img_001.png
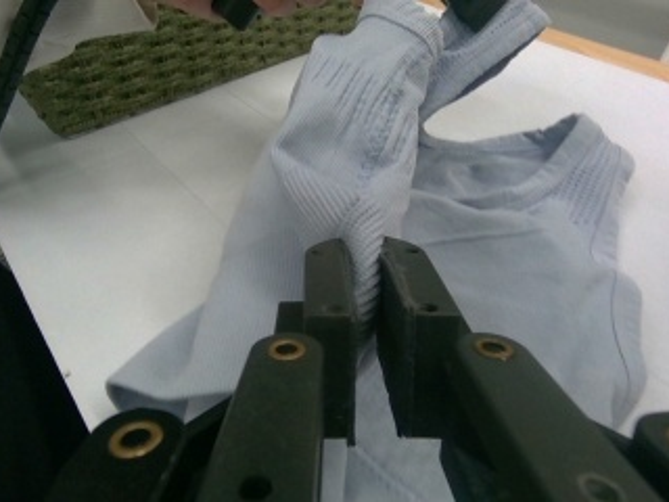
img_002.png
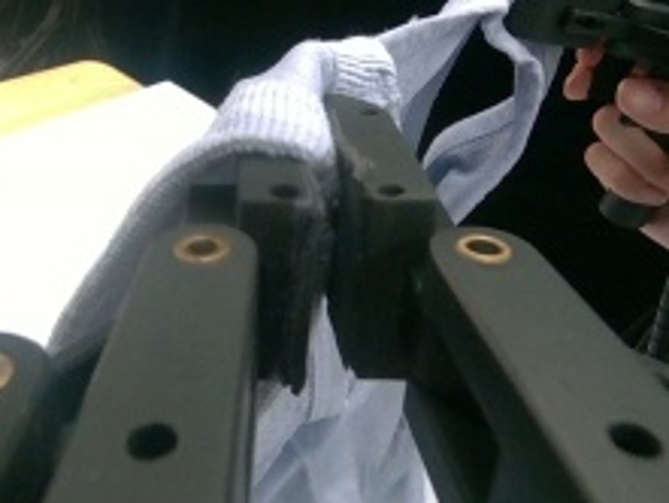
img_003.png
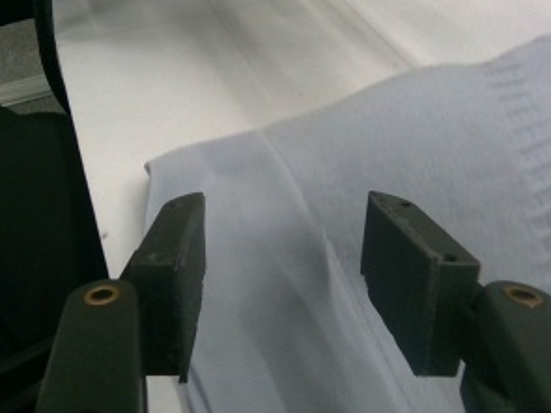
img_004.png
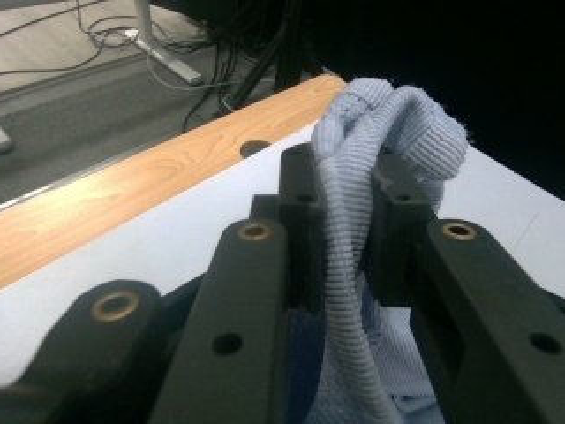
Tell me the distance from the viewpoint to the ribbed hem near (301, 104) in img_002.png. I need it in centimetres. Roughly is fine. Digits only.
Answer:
11
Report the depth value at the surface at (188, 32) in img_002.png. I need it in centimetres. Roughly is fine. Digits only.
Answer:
152
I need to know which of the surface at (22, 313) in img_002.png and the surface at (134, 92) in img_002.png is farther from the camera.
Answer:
surface at (134, 92) in img_002.png
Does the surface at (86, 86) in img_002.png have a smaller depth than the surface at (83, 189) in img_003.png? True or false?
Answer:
false
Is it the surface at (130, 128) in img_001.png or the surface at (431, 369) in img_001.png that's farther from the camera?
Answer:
surface at (130, 128) in img_001.png
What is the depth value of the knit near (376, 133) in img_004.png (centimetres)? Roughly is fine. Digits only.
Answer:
11
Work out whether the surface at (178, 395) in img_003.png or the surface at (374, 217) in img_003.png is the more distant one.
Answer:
surface at (178, 395) in img_003.png
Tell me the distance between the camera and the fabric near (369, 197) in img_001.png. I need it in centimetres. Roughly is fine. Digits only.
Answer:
12
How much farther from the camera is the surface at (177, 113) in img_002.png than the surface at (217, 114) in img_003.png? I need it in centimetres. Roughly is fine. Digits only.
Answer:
41
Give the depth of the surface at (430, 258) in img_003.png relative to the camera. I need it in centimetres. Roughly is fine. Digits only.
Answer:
8
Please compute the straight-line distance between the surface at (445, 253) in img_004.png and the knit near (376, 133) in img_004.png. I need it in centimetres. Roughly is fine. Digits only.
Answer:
5
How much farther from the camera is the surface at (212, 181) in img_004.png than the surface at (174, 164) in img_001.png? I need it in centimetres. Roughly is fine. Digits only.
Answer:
12
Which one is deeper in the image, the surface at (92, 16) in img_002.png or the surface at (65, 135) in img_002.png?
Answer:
surface at (92, 16) in img_002.png
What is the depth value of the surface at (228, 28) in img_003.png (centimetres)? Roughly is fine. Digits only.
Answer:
27
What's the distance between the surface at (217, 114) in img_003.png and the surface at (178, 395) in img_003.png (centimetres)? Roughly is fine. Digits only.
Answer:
14
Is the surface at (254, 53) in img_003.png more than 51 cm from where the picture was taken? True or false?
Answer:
false
